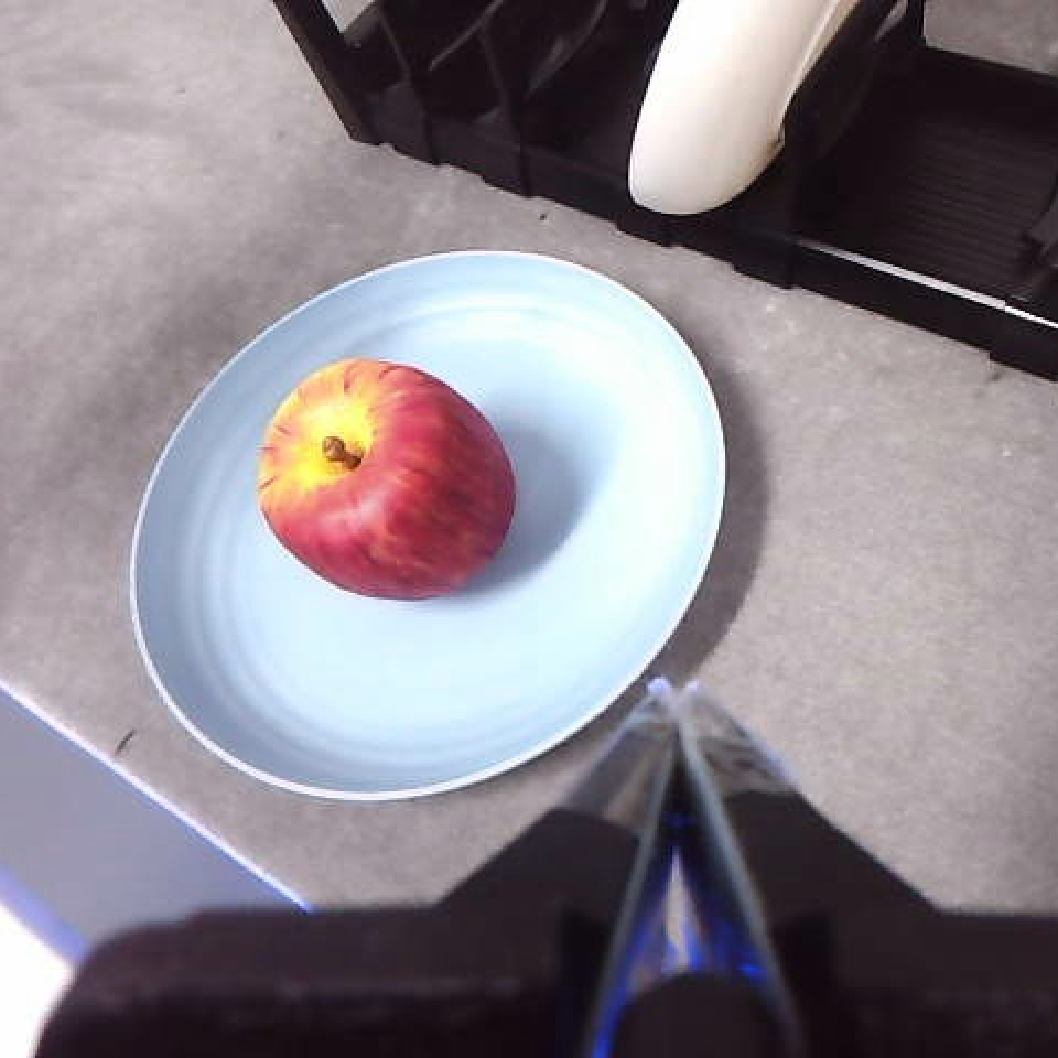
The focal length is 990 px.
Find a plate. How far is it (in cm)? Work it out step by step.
Location: (594, 486)
Endpoints: (146, 666), (708, 385)
Span in the image = √((708 − 146)² + (666 − 385)²) = 628 px
Actual span ≈ 19.8 cm
Distance from the camera = focal length × actual span / span in the image = 990 × 19.8 / 628 = 31.2 cm
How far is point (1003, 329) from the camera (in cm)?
32.9
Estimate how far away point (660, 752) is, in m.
0.11
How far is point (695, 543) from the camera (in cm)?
30.8
